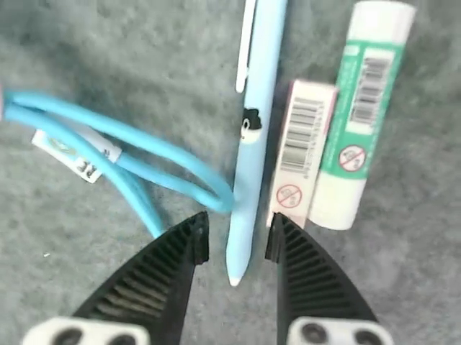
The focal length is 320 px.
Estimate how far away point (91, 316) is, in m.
0.078
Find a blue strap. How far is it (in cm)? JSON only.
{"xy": [152, 144], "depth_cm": 12.2}
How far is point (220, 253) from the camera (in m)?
0.159
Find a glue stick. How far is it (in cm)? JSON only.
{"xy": [360, 100], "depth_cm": 12.2}
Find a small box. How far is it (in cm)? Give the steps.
Pixel: (299, 158)
Endpoints: (278, 150), (321, 160)
Span in pixels = sqrt((321 - 278)**2 + (160 - 150)**2) = 44 px
True span ~ 1.8 cm
Depth = focal length * true span / span in pixels = 320 * 1.8 / 44 = 13.1 cm
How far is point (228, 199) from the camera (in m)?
0.137
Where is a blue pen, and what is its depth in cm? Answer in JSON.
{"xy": [259, 108], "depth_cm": 13.0}
